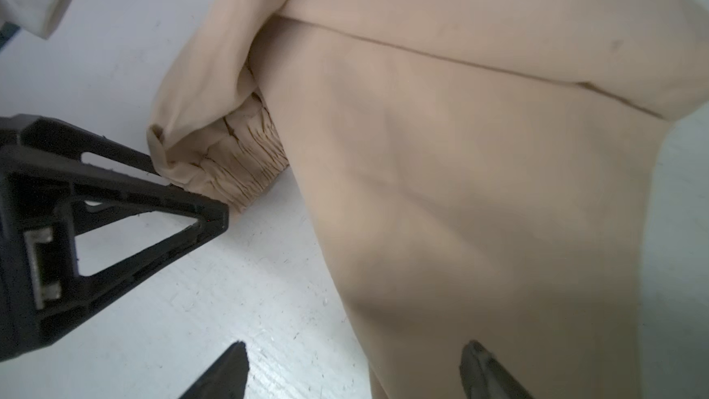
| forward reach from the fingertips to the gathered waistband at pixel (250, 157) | 12.2 centimeters |
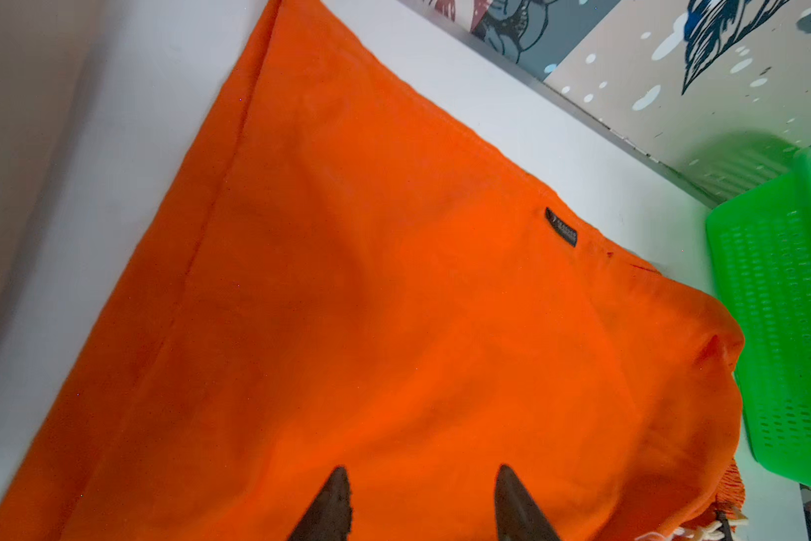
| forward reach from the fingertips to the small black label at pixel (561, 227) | 18.8 centimeters |
